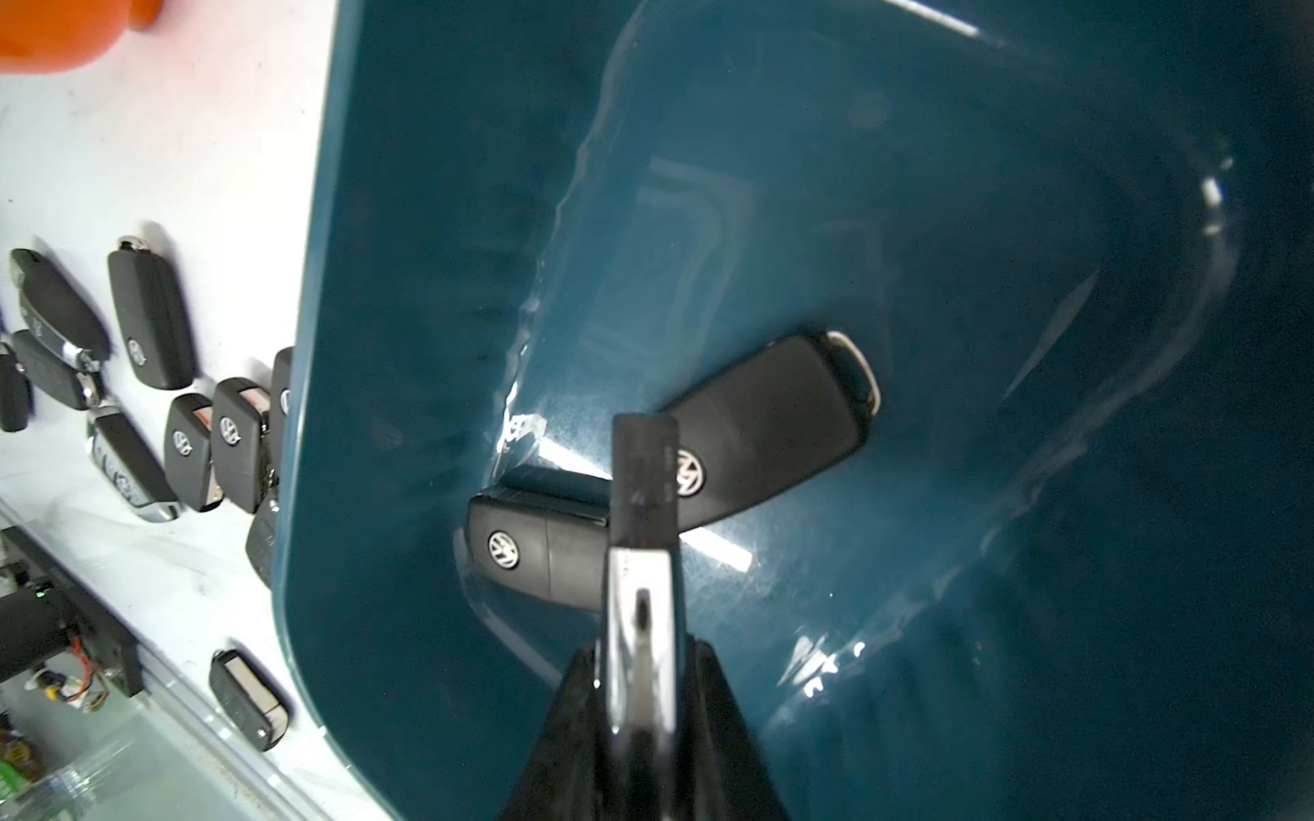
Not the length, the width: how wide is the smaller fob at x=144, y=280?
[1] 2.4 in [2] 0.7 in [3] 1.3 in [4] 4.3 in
3

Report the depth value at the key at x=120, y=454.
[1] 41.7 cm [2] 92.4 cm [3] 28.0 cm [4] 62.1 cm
3

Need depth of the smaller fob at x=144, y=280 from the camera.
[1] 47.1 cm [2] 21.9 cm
2

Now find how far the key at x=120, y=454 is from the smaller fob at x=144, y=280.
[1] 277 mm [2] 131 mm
2

